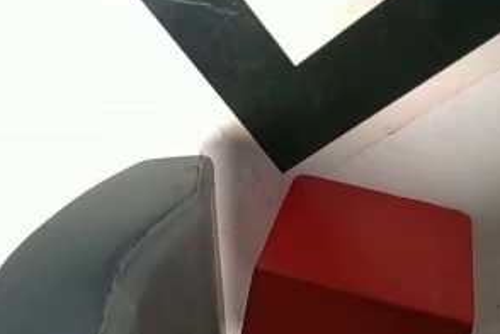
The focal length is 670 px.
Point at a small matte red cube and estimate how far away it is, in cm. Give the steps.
Location: (357, 309)
Endpoints: (248, 292), (469, 333)
Size in pixels = √((469 - 248)² + (333 - 292)²) = 225 px
True size ≈ 3.9 cm
Depth = focal length × true size / size in pixels = 670 × 3.9 / 225 = 11.6 cm
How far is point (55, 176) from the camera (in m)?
0.176
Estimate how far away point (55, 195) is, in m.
0.179
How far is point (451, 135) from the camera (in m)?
0.139
